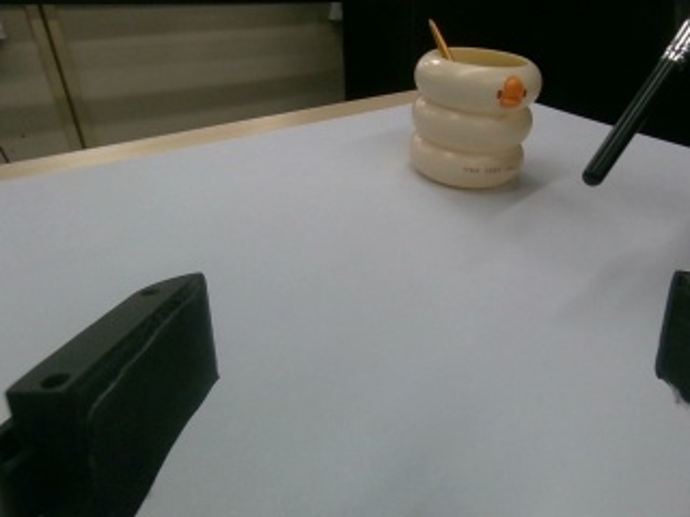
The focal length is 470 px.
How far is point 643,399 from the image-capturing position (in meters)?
0.205

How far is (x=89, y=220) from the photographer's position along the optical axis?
12.96 inches

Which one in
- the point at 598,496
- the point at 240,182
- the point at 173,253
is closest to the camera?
the point at 598,496

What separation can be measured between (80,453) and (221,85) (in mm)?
1680

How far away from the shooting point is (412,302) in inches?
10.32

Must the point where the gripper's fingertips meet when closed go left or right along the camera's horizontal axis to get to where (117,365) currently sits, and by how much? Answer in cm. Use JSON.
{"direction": "left", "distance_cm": 5.1}

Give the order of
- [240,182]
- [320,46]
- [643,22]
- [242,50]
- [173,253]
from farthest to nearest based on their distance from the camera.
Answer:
[320,46] → [242,50] → [643,22] → [240,182] → [173,253]

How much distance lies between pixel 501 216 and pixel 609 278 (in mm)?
93

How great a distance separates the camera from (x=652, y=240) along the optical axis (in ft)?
1.066

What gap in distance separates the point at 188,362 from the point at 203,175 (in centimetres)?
33.6

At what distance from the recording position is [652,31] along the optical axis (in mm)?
820

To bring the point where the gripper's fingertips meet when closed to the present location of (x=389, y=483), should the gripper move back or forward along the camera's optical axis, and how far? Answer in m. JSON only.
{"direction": "forward", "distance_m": 0.062}

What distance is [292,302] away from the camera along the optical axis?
0.261m

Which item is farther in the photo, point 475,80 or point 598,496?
point 475,80

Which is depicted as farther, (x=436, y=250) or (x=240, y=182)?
(x=240, y=182)

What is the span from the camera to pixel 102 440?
62 mm

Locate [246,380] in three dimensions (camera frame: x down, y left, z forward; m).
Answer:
(0.055, 0.043, 0.214)

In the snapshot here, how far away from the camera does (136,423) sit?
2.71 inches

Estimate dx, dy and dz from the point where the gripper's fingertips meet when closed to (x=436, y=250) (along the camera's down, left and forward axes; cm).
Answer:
(-1.2, -4.1, 19.6)

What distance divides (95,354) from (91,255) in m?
0.259

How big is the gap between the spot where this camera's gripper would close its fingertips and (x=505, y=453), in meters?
0.111

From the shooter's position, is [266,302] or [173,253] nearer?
[266,302]

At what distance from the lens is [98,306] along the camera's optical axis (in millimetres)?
255

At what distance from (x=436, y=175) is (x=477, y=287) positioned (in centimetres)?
14.1

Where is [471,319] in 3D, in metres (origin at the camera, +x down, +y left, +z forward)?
(0.034, -0.069, 0.250)

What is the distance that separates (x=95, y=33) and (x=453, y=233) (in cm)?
136.9

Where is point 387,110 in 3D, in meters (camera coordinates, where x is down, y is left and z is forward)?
(-0.179, -0.052, 0.563)
